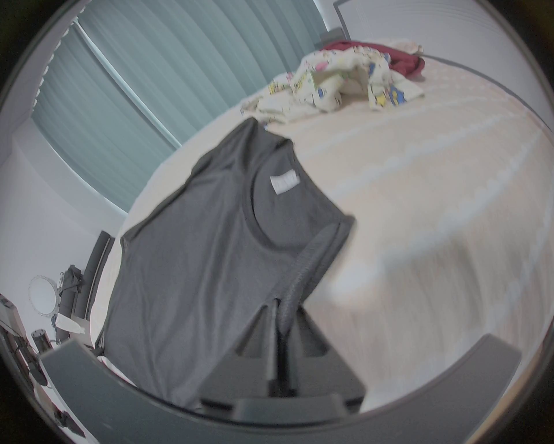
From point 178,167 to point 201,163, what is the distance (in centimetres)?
36.6

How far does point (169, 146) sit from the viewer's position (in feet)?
4.24

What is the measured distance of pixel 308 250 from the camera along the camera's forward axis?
11.0cm

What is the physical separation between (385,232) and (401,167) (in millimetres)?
75

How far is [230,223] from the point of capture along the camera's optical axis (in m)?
0.17

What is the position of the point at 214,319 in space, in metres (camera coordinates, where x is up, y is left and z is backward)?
(-0.094, 0.060, -0.124)

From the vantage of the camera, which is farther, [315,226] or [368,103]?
[368,103]

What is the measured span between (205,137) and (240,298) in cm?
75.2

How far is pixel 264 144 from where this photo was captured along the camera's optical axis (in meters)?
0.23

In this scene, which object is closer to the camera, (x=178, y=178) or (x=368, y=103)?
(x=368, y=103)

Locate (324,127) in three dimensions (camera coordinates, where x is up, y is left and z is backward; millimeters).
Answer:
(146, -74, -202)

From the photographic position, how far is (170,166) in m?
0.70

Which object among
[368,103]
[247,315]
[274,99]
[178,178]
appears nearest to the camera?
[247,315]

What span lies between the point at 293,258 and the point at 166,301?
19.3cm

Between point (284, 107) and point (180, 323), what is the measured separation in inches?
15.00

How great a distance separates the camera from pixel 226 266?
14.8 centimetres

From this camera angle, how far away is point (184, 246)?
7.96 inches

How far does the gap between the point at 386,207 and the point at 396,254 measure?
40 mm

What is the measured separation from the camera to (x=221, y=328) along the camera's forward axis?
4.57 inches

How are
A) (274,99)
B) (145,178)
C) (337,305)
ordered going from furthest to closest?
1. (145,178)
2. (274,99)
3. (337,305)

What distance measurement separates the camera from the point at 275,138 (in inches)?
8.82

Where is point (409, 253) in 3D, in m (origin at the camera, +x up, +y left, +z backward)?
(-0.022, -0.094, -0.083)

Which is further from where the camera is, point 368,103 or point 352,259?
point 368,103
